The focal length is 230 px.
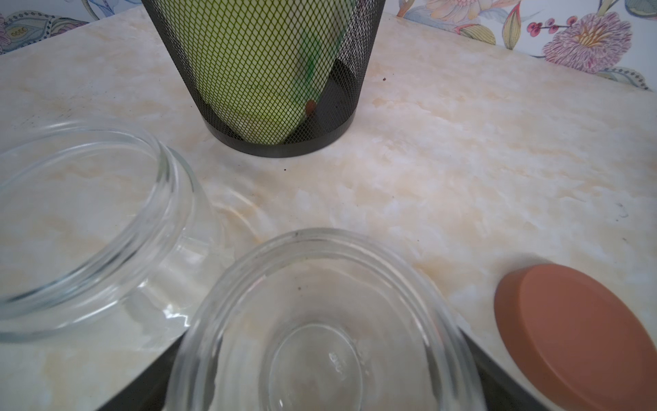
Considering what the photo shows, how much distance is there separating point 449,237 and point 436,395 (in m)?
0.107

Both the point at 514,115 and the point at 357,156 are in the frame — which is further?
the point at 514,115

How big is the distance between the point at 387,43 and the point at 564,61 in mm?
281

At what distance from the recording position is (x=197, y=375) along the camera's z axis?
8.4cm

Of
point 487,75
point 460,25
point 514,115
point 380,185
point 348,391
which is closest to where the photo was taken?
point 348,391

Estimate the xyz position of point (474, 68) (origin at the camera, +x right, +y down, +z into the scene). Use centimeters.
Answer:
(23.6, -18.4, 35.2)

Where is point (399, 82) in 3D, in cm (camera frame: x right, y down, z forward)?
(11.0, -15.0, 32.3)

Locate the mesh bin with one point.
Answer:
(269, 71)

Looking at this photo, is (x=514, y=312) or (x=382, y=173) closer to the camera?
(x=514, y=312)

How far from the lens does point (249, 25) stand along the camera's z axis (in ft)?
0.469

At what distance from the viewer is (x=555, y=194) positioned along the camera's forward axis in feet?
0.751

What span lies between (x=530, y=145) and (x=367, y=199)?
21.5 centimetres

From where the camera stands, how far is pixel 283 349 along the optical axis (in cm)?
14.5

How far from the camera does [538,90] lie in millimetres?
329

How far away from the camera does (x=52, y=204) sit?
195 mm

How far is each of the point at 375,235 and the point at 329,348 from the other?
87 millimetres

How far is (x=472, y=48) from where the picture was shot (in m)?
0.388

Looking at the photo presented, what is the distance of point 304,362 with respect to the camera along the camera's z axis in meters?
0.142

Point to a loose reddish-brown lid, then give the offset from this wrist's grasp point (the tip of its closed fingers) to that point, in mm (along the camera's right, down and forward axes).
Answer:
(577, 337), offset (162, 32, 50)
